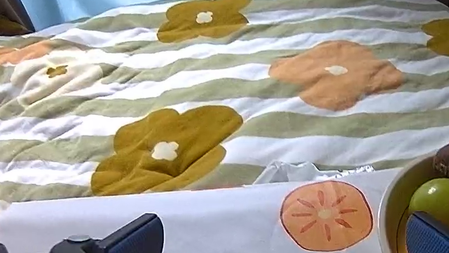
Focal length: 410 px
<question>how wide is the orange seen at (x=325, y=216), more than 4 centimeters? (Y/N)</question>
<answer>Y</answer>
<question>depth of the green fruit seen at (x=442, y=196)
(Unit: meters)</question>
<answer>0.314 meters</answer>
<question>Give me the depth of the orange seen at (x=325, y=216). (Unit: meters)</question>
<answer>0.368 meters</answer>
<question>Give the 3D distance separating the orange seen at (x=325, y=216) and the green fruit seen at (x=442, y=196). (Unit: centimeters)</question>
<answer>10.9 centimeters</answer>
